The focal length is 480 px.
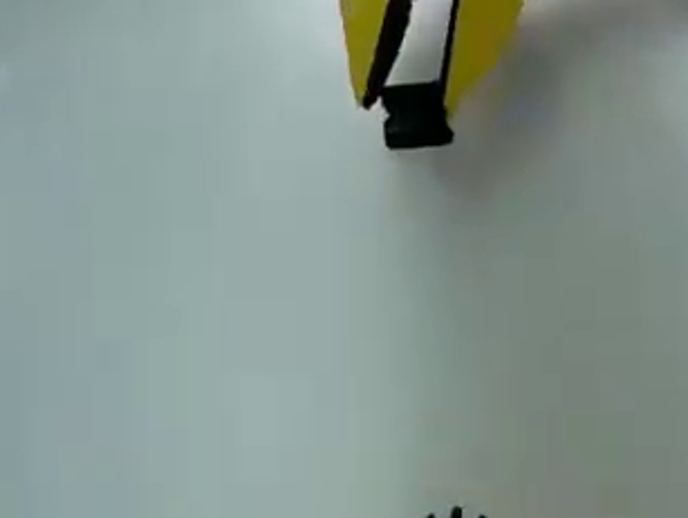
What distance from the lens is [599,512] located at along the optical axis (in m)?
0.118

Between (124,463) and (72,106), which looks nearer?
(124,463)

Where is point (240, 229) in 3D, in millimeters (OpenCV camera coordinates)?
(-40, -12, 183)

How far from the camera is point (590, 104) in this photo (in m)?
0.187

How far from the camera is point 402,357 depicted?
0.495ft

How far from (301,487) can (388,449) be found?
3.1 centimetres

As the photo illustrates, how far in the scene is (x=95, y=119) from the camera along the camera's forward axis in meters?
0.235

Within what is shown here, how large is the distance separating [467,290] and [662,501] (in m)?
0.100

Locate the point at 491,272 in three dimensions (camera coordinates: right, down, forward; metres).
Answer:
(0.051, 0.004, 0.159)

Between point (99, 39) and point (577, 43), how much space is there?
303mm

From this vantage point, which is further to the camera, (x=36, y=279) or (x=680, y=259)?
(x=36, y=279)

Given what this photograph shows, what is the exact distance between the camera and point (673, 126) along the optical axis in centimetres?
17.7

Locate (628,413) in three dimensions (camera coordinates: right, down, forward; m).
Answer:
(0.093, 0.050, 0.129)

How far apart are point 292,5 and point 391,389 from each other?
0.721 feet

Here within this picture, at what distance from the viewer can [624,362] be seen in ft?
0.450

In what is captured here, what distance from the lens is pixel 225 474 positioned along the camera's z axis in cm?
14.3

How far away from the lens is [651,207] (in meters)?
0.161

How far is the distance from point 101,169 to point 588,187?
0.732 ft

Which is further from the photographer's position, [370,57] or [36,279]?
[36,279]

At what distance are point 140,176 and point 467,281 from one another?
154mm

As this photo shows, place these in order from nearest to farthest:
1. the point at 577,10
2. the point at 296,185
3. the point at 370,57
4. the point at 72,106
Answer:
the point at 370,57, the point at 296,185, the point at 577,10, the point at 72,106

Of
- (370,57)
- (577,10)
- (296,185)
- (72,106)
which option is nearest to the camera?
(370,57)

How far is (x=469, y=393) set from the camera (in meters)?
0.142
